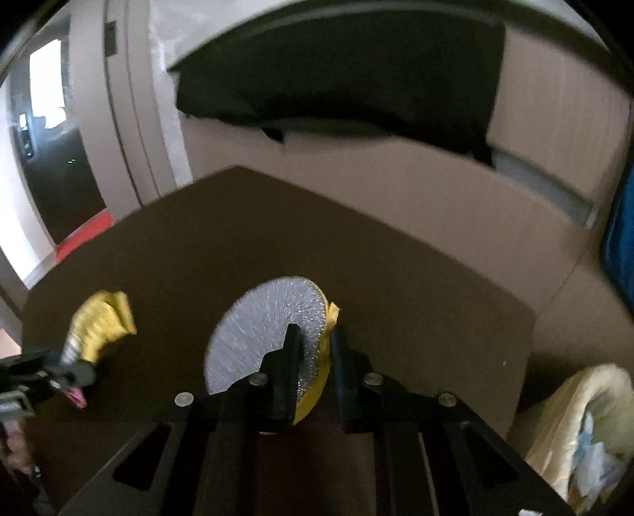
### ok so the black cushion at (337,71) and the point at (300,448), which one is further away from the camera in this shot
the black cushion at (337,71)

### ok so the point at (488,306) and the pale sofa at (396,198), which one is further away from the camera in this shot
the pale sofa at (396,198)

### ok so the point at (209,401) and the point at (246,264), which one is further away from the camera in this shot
the point at (246,264)

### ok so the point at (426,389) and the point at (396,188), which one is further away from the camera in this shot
the point at (396,188)

